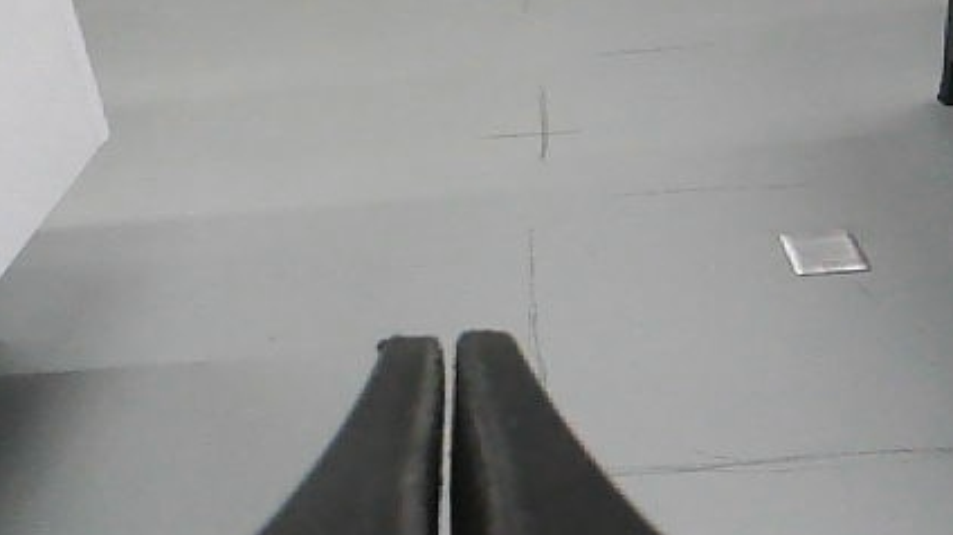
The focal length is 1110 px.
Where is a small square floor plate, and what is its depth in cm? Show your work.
Position in the image: (832, 252)
Endpoints: (786, 256), (862, 250)
Apparent size = √((862 - 786)² + (256 - 250)²) = 76 px
Physical size ≈ 12.0 cm
Distance = focal length × physical size / apparent size = 1110 × 12.0 / 76 = 175.3 cm
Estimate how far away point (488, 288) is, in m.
1.82
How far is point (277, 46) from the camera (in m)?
3.00
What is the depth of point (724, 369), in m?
1.57
